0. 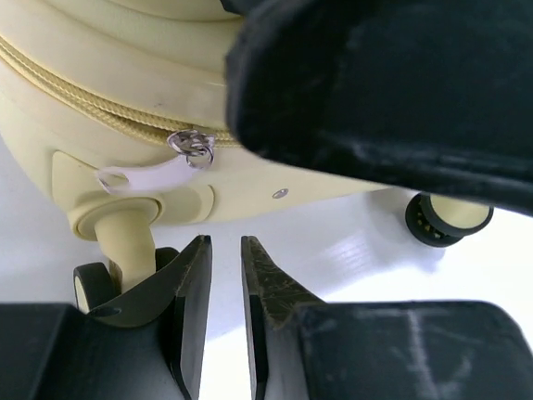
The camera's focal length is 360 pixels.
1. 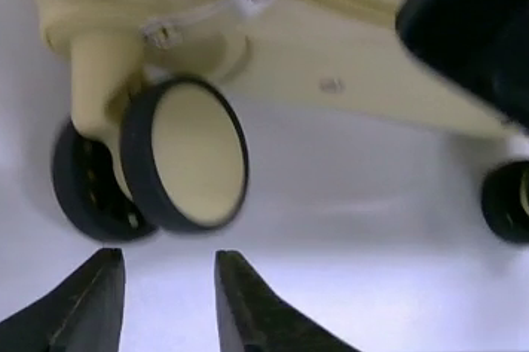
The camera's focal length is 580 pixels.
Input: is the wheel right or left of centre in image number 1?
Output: left
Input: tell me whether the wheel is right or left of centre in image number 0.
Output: right
